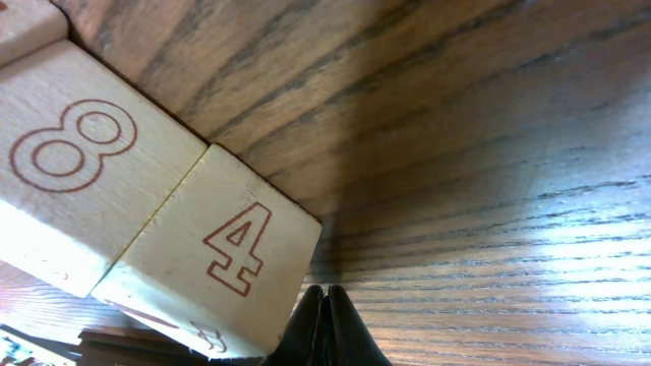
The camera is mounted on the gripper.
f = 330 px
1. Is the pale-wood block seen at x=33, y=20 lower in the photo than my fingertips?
No
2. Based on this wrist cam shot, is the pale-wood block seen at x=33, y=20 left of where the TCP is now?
Yes
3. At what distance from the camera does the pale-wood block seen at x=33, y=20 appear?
Around 5.3cm
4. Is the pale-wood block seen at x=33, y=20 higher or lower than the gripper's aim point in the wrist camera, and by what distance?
7.3cm up
